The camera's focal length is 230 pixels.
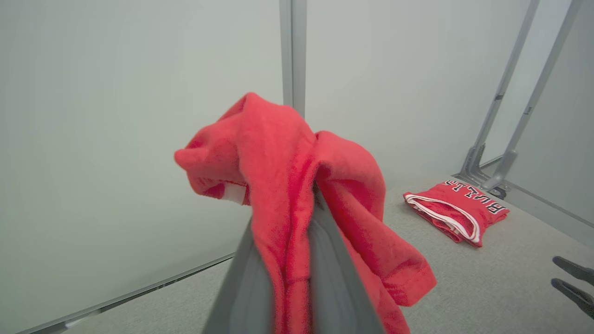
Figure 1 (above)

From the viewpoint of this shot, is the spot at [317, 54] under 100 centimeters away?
Yep.
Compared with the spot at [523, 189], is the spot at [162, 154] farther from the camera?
Nope.
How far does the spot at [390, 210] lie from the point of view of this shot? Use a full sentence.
The distance between the lens and the spot at [390, 210] is 57.2 centimeters.
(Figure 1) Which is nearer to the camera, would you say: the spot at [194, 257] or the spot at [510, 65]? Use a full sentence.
Weighing the spot at [194, 257] against the spot at [510, 65] for camera distance, the nearer is the spot at [194, 257].
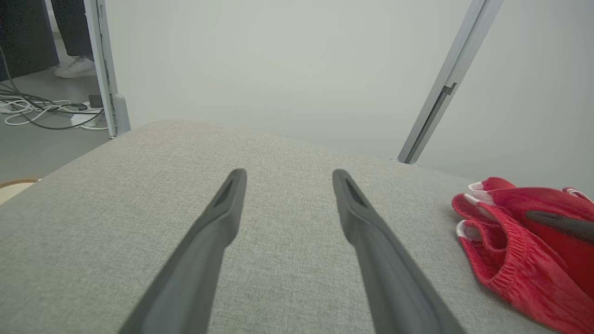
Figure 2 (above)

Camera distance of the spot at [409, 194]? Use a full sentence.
The spot at [409, 194] is at a depth of 33.5 centimeters.
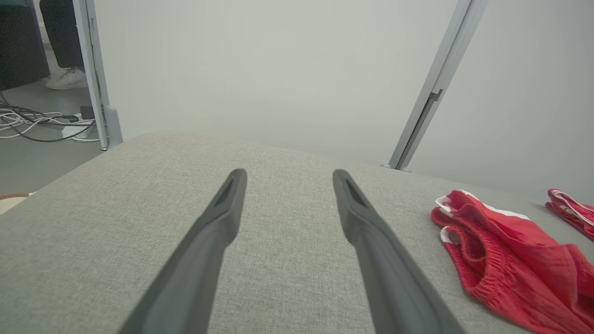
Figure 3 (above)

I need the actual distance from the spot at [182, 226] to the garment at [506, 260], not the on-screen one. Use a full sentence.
The vector from the spot at [182, 226] to the garment at [506, 260] has a length of 32.1 centimeters.
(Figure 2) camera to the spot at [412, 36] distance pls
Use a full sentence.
From where the picture was taken, the spot at [412, 36] is about 57.1 centimeters away.
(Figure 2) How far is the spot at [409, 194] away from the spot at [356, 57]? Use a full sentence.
Taking depth into account, the spot at [409, 194] and the spot at [356, 57] are 43.2 centimeters apart.
